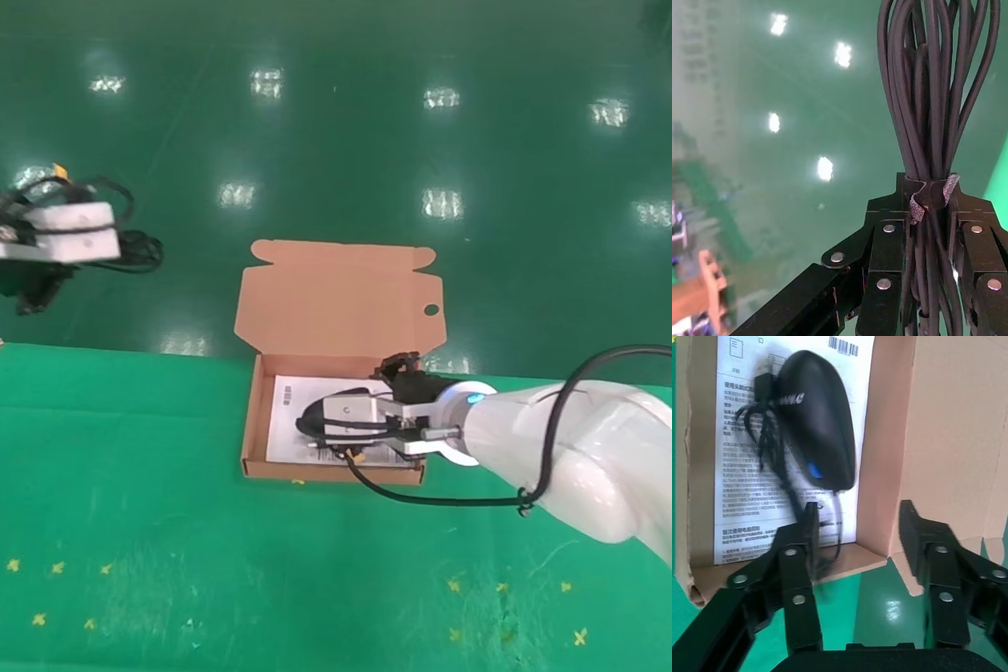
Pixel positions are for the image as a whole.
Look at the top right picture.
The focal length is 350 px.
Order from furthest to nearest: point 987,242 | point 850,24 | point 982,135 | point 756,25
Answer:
1. point 756,25
2. point 850,24
3. point 982,135
4. point 987,242

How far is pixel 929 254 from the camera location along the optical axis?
0.144m

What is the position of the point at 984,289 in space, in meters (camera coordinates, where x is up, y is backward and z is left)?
(-0.033, -0.087, -0.038)

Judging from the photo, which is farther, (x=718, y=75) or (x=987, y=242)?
(x=718, y=75)

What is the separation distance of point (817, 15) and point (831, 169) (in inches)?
11.54

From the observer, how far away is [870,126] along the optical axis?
2.010ft

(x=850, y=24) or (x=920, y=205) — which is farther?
(x=850, y=24)

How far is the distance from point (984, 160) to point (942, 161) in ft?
1.118

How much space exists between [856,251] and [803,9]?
67.3 cm

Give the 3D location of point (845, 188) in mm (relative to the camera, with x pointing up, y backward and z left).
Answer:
(-41, -708, -14)

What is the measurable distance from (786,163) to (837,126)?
0.244 metres

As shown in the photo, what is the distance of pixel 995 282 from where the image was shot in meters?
0.088

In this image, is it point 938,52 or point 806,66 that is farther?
point 806,66

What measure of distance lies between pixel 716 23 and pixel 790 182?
1.633 feet

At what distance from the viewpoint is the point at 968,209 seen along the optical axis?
5.21 inches

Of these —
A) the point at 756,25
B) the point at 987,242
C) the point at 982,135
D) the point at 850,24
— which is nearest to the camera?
the point at 987,242

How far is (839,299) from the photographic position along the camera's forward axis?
10.4cm

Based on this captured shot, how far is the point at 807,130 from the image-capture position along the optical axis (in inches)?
30.63

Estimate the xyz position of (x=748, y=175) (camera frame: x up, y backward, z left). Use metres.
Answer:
(-0.023, -1.088, 0.261)

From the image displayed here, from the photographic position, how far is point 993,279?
0.090 meters

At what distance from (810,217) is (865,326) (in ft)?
2.544

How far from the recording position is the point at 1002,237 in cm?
11.2

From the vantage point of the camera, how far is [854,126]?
64.6 cm
